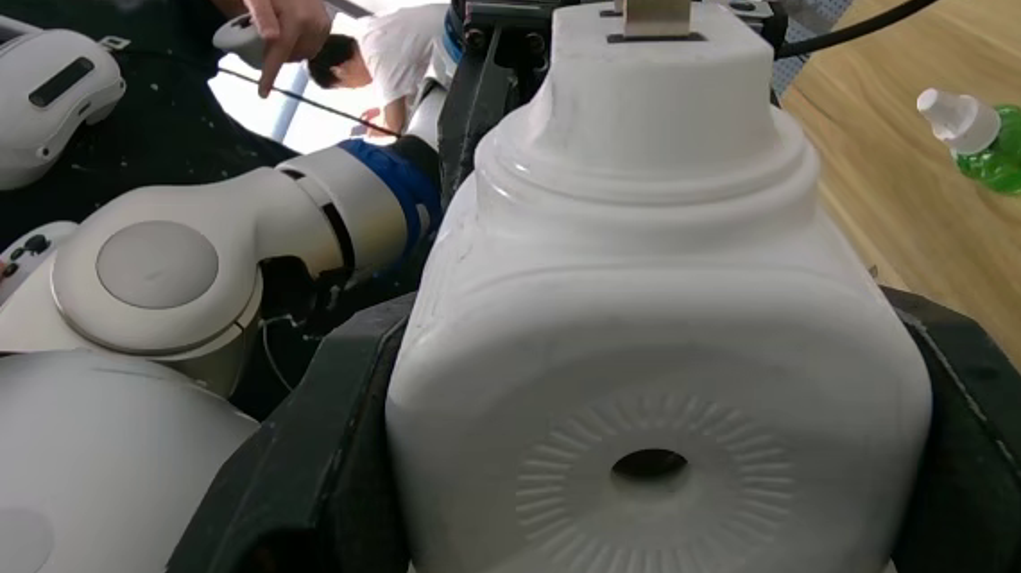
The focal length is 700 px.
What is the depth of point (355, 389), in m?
0.070
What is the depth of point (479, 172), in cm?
7.9
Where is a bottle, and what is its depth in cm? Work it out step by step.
Location: (1005, 149)
Edges: (962, 173), (1001, 105)
Size in pixels = √((1001 − 962)² + (173 − 105)²) = 78 px
Actual size ≈ 4.4 cm
Distance from the camera = focal length × actual size ÷ size in pixels = 700 × 4.4 ÷ 78 = 39.5 cm
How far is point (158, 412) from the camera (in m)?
0.210
